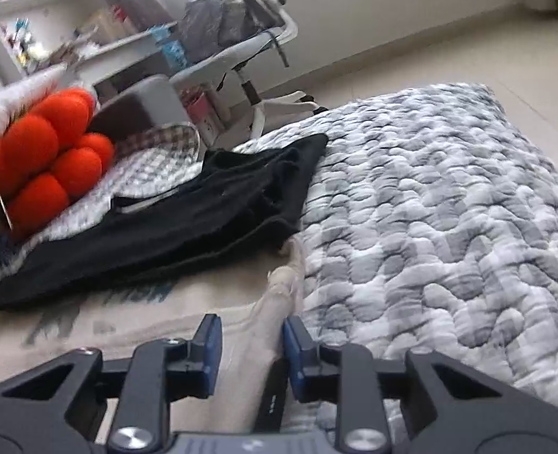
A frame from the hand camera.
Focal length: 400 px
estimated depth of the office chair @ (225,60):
57 in
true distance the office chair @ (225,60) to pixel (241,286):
55 in
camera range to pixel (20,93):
29 in
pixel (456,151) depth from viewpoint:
10 in
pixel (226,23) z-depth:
60 in
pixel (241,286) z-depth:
9 in
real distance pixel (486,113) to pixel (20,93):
36 in
